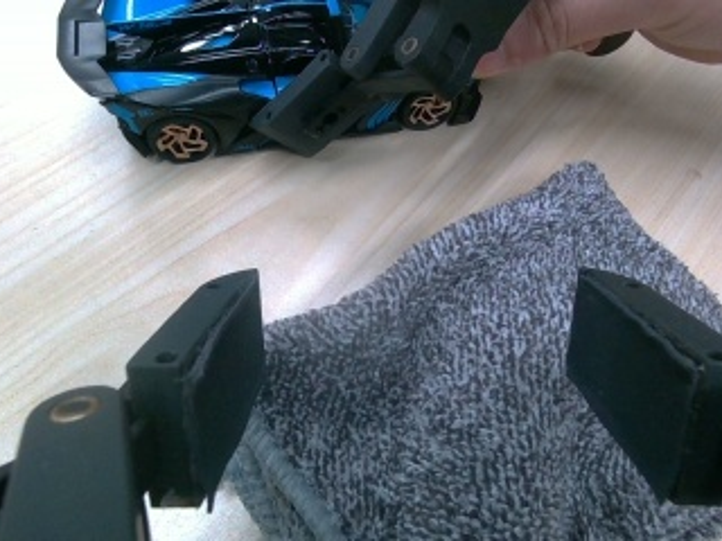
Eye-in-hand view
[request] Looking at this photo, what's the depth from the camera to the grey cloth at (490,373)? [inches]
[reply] approximately 4.6 in
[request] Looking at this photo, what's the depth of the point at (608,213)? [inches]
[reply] approximately 6.1 in
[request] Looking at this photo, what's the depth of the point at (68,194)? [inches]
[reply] approximately 6.6 in
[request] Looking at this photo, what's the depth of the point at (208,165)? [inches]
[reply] approximately 7.0 in
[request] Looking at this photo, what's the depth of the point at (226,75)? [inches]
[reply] approximately 6.5 in
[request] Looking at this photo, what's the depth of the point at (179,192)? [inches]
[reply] approximately 6.8 in
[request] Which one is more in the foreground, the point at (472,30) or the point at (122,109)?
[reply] the point at (472,30)
